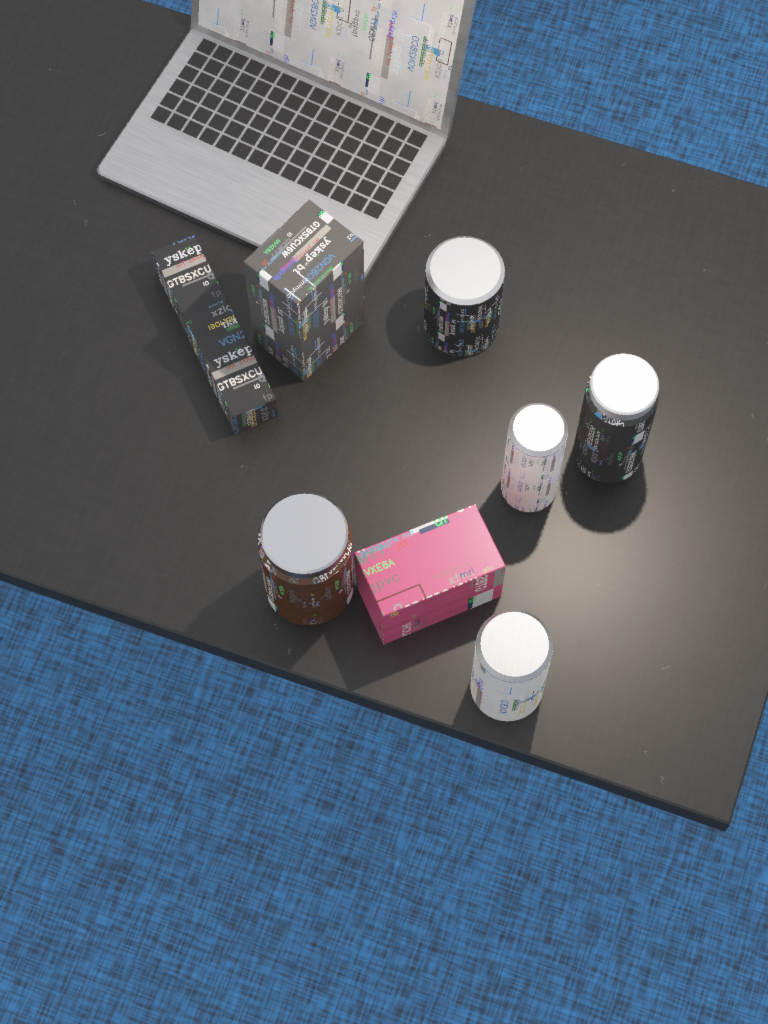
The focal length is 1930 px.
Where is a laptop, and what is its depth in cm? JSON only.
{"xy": [298, 114], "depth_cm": 197.9}
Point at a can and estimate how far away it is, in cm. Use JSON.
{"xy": [463, 295], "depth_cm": 178.6}
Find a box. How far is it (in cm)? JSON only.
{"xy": [215, 334], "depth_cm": 185.0}
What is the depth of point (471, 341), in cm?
185.4
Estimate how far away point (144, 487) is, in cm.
183.1
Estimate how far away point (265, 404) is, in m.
1.824
